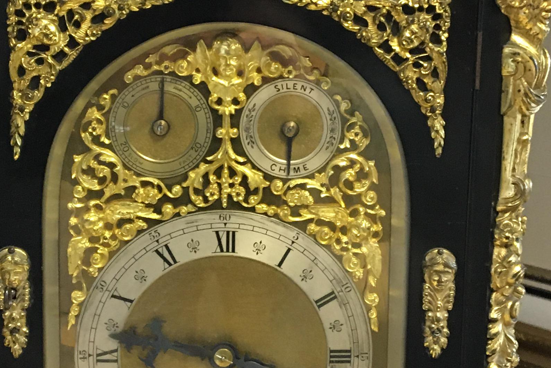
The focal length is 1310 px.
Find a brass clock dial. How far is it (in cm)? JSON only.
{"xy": [222, 353], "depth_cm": 77.6}
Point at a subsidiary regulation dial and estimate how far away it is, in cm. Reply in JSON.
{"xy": [160, 125], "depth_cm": 75.2}
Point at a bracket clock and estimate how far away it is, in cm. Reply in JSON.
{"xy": [223, 230], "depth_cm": 76.2}
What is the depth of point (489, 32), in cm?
73.6
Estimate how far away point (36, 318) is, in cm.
76.4
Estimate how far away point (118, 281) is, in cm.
76.9
